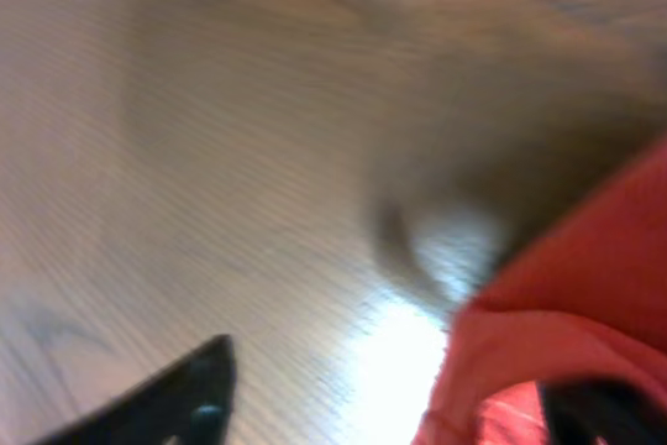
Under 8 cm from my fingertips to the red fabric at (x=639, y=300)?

yes

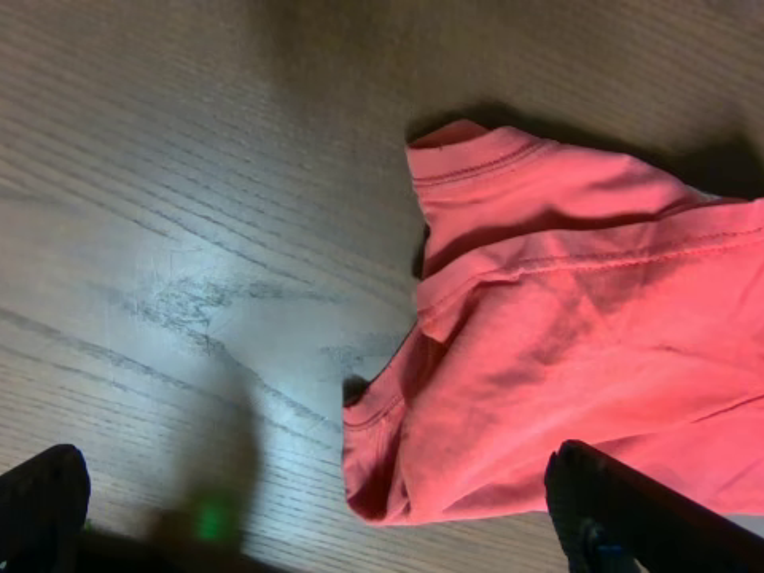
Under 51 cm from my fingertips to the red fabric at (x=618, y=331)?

yes

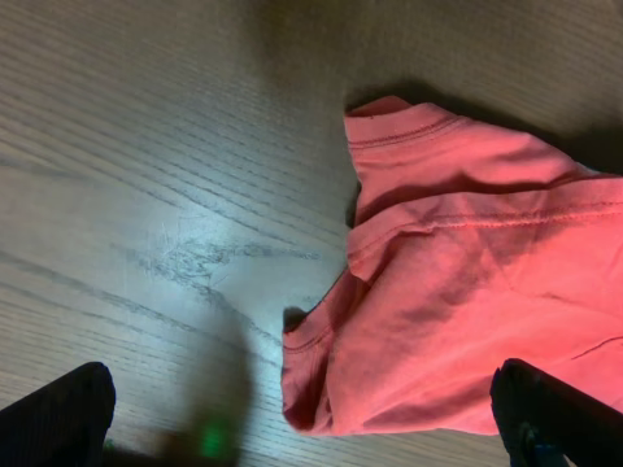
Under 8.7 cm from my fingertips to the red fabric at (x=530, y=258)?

no

